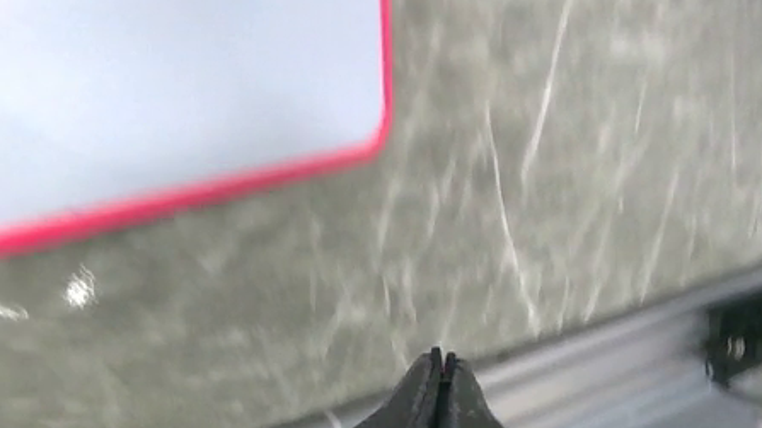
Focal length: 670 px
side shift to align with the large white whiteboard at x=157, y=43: Left by 5.2 in.
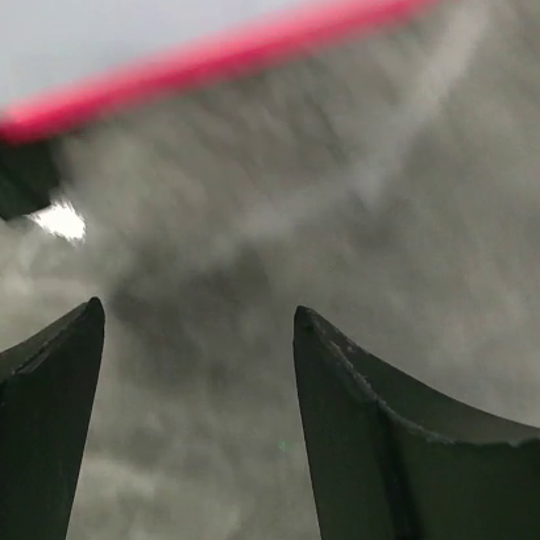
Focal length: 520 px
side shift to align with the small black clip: Left by 1.6 in.
